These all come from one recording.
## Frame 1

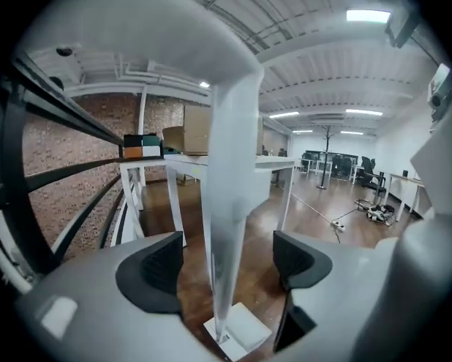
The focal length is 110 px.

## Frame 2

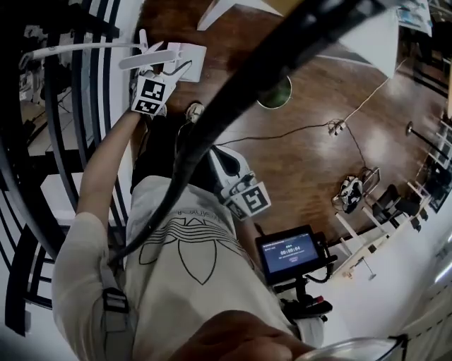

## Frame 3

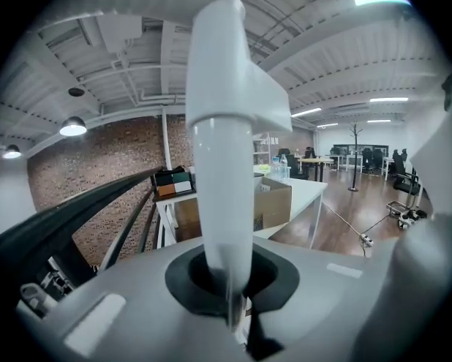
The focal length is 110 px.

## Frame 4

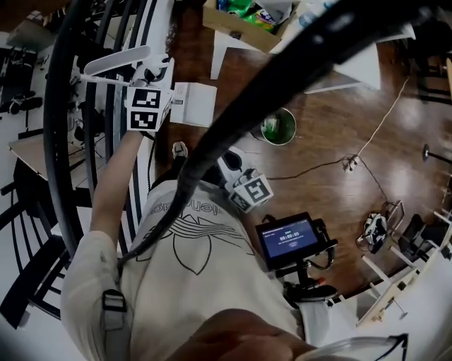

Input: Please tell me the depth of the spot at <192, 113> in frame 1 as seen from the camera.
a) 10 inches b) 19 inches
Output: a
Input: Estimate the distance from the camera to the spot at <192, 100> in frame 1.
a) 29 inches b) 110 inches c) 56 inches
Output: b
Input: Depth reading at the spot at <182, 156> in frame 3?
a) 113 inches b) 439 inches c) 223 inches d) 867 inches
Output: a
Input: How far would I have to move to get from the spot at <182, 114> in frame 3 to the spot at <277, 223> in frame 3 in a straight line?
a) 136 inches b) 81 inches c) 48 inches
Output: a
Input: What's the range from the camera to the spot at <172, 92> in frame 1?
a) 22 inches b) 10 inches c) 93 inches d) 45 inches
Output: c
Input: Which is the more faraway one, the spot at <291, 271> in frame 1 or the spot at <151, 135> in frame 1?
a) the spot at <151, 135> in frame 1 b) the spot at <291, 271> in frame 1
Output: a
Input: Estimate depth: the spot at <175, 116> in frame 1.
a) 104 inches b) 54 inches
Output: a
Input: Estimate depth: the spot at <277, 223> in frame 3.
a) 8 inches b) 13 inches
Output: b
